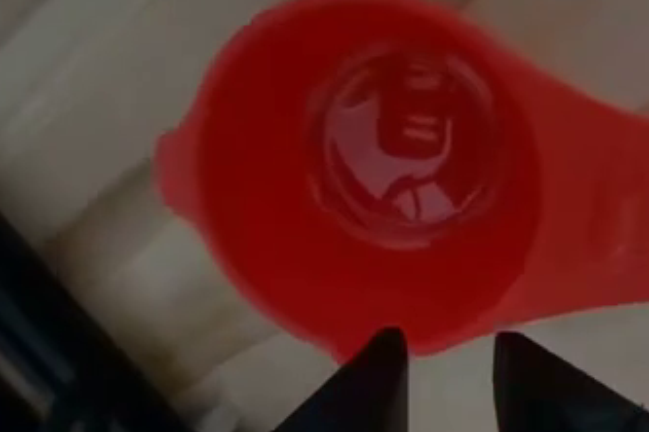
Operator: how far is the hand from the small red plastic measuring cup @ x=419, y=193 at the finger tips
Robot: approx 0.065 m
